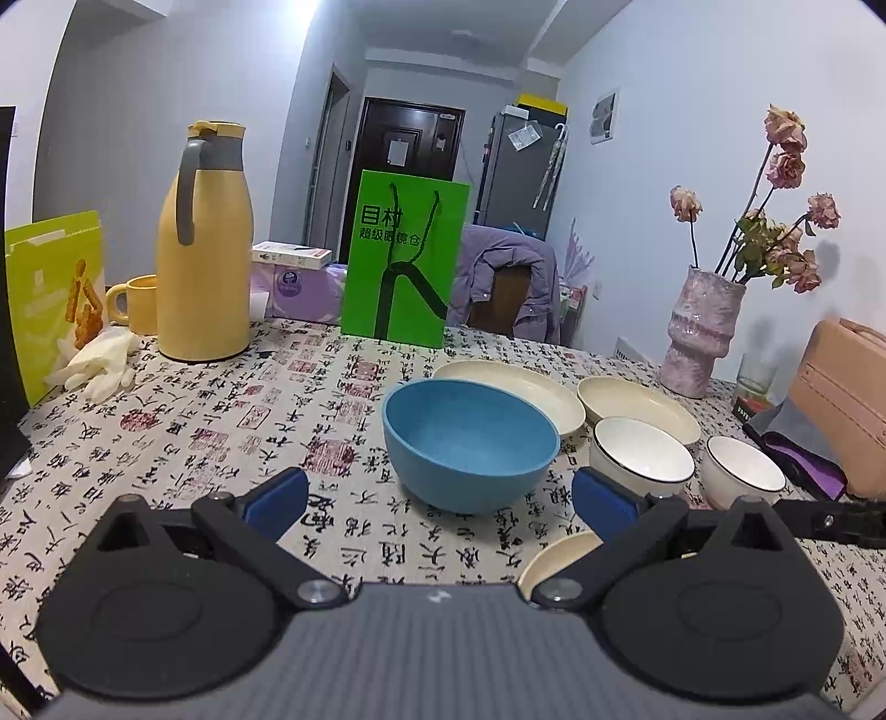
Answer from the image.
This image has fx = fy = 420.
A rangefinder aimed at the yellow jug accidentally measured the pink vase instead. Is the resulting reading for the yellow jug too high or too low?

too high

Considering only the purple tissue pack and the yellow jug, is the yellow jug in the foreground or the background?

the foreground

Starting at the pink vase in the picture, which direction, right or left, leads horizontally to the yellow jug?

left

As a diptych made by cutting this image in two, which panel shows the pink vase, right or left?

right

